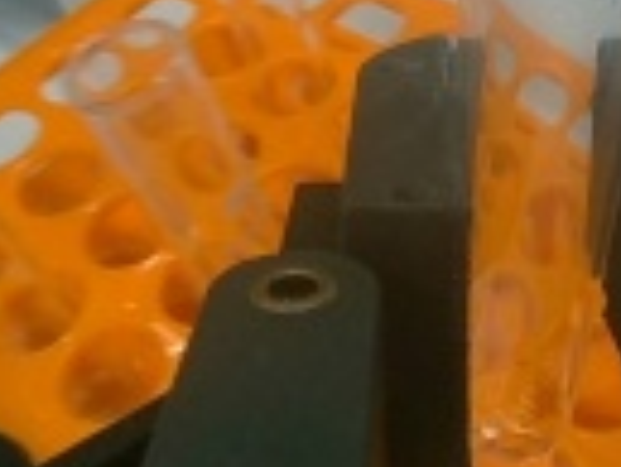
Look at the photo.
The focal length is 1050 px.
<question>depth from camera for the surface at column 175, row 310
Use centimeters. Answer in a sentence.</question>
<answer>Measured from the camera, the surface at column 175, row 310 is 19 cm away.</answer>
<question>Tell me how far into the scene the surface at column 618, row 392 sits, measured from the camera. Use centimeters. Answer in a sentence.</question>
<answer>The z-distance from the camera to the surface at column 618, row 392 is 16 cm.</answer>
<question>Estimate how far from the lens the surface at column 12, row 402 is. Use centimeters. Answer in a sentence.</question>
<answer>The camera is separated from the surface at column 12, row 402 by 18 cm.</answer>
<question>From the surface at column 175, row 310, how far is the surface at column 12, row 402, in centimeters? Answer in a sentence.</question>
<answer>The Euclidean distance from the surface at column 175, row 310 to the surface at column 12, row 402 measures 3 cm.</answer>
<question>ok so the surface at column 349, row 16 and the surface at column 512, row 127, which one is further away from the camera in this shot
Answer in a sentence.</question>
<answer>Comparing the surface at column 349, row 16 with the surface at column 512, row 127, the object at greater depth is the surface at column 349, row 16.</answer>
<question>please estimate depth for the surface at column 142, row 2
Use centimeters. Answer in a sentence.</question>
<answer>The surface at column 142, row 2 lies at roughly 25 cm from the camera.</answer>
